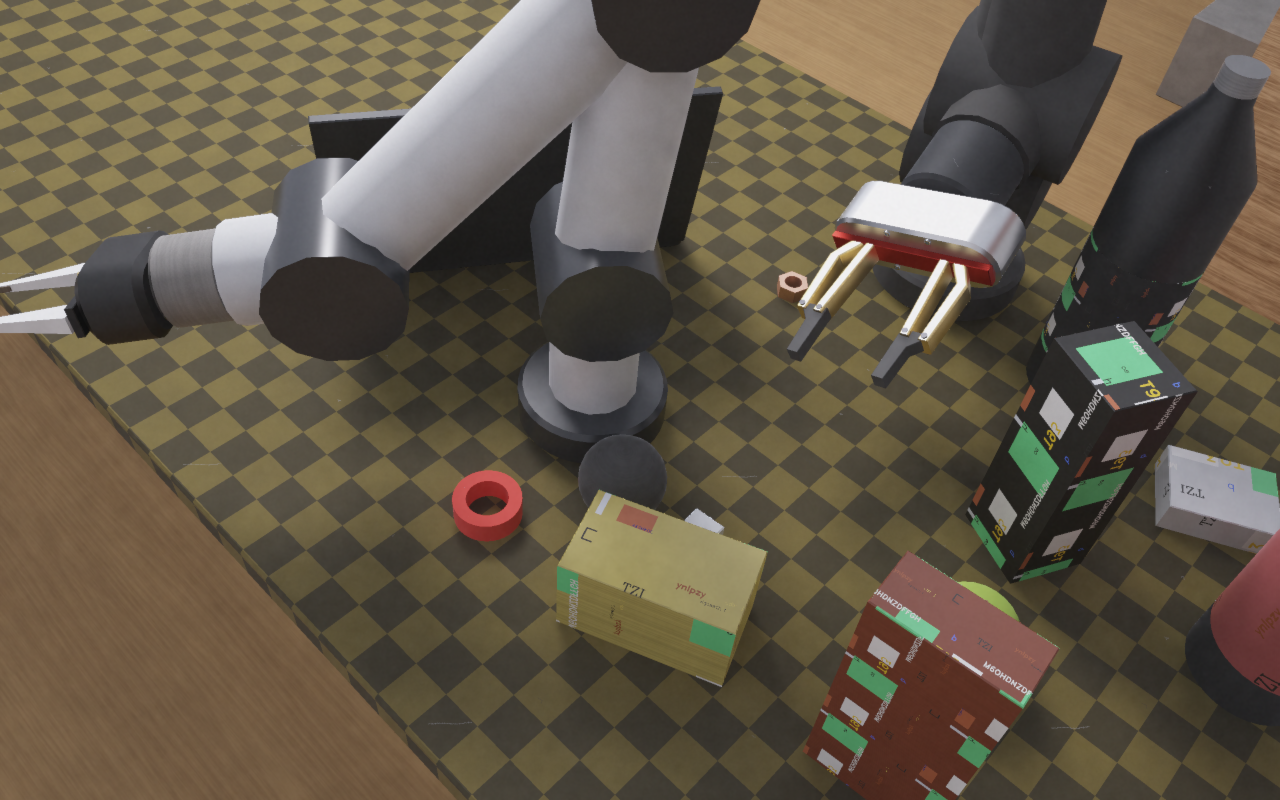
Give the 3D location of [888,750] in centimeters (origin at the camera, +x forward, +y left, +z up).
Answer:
(63.2, -14.7, -20.7)

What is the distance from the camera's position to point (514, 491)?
2.636ft

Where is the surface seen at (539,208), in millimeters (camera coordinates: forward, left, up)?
(777, 73, 139)

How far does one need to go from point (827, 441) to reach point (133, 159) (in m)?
0.739

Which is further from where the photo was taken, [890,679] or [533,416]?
[533,416]

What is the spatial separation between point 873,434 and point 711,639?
280mm

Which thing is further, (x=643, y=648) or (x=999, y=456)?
(x=999, y=456)

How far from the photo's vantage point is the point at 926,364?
0.951 m

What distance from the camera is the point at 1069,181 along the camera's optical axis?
2.326 m

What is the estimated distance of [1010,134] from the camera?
79.9 centimetres

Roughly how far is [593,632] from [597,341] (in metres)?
0.204

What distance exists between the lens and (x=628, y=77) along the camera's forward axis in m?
0.622

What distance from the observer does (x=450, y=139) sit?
632 millimetres

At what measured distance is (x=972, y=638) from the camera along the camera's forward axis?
1.808 feet

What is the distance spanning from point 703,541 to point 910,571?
17.7 centimetres

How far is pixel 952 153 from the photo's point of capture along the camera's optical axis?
0.795 meters

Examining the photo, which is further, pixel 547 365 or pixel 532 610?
pixel 547 365
